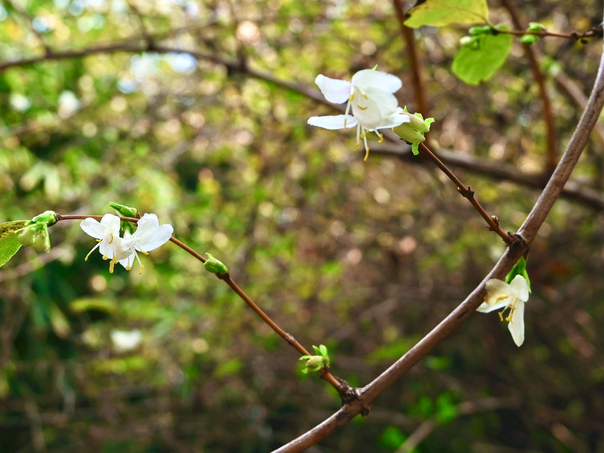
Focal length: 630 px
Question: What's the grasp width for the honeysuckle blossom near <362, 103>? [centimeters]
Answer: about 2.3 cm

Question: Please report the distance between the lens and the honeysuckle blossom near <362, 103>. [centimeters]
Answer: about 16.4 cm

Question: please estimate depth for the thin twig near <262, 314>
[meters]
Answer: about 0.175 m

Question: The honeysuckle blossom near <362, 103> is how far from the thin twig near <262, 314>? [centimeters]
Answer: about 6.3 cm

